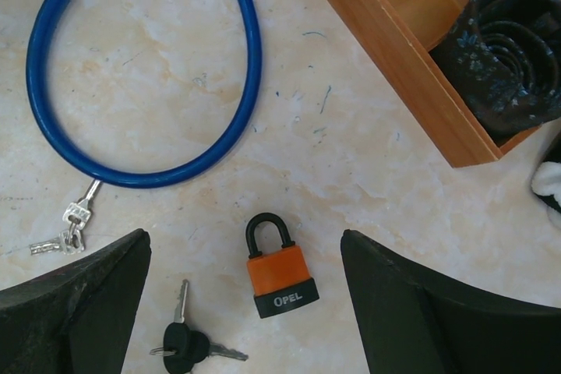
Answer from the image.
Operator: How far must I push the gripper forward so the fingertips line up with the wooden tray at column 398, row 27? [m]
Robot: 0.150
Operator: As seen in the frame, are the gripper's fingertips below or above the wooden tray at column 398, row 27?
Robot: below
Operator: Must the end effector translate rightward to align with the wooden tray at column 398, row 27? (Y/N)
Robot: Y
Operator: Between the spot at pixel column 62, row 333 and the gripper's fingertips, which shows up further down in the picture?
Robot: the spot at pixel column 62, row 333
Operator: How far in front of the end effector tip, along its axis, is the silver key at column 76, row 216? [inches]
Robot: 2.7
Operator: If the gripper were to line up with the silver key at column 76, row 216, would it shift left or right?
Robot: left
